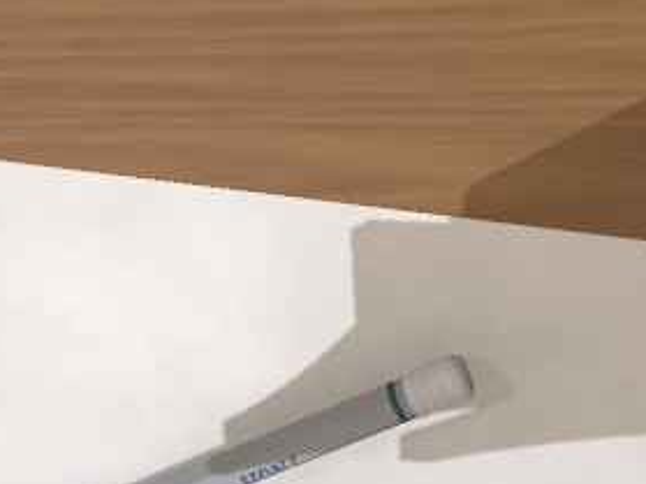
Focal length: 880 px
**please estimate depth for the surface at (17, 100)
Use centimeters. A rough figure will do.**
18 centimeters.

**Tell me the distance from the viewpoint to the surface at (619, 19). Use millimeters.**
162 millimeters.

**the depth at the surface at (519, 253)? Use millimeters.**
176 millimeters.

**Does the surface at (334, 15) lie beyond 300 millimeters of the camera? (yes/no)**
No.

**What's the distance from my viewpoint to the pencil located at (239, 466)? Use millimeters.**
189 millimeters.

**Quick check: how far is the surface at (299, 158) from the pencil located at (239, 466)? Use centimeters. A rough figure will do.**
7 centimeters.

